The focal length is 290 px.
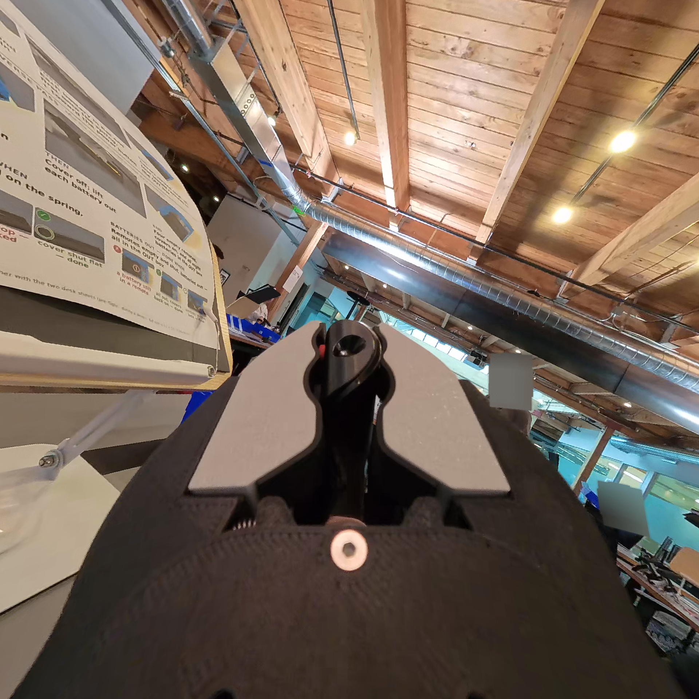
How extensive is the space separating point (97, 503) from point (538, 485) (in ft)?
1.326

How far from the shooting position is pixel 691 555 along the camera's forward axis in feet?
7.504

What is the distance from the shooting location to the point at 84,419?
0.414m

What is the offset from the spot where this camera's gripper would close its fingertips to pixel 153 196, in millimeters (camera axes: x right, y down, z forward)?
(-215, -157, 178)

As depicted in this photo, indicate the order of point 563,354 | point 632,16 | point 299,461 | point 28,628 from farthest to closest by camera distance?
point 563,354
point 632,16
point 28,628
point 299,461

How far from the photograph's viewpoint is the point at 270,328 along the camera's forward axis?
3.549 meters

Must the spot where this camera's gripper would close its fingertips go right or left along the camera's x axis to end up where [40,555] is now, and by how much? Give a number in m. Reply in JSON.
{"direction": "left", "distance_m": 0.247}

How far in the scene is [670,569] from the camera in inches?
90.89

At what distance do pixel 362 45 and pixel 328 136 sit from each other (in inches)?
55.71

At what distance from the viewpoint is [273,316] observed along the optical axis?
4.747m

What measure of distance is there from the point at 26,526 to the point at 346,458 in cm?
32.0

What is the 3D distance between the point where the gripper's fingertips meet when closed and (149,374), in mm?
193

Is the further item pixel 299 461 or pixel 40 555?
pixel 40 555

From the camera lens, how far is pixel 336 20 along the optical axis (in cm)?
249.5

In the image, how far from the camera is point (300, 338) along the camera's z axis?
0.112 m

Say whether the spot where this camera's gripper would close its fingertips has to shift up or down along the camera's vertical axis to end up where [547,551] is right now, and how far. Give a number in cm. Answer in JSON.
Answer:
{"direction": "down", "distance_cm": 4.6}

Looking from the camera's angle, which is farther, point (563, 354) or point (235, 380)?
point (563, 354)

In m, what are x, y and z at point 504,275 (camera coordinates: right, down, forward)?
(2.180, -1.035, 4.118)

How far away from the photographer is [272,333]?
136.48 inches

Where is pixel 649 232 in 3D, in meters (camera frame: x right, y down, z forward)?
(2.410, -0.937, 2.355)

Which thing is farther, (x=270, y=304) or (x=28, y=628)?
(x=270, y=304)

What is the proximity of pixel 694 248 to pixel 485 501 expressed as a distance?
4.115 meters

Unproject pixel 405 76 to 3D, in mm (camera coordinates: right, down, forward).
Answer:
(490, -2410, 2590)

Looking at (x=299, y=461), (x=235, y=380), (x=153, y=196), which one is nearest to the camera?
(x=299, y=461)

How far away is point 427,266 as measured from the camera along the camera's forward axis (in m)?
4.009

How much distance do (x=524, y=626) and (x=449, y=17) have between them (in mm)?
3197

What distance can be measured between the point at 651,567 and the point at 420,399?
3.512 meters
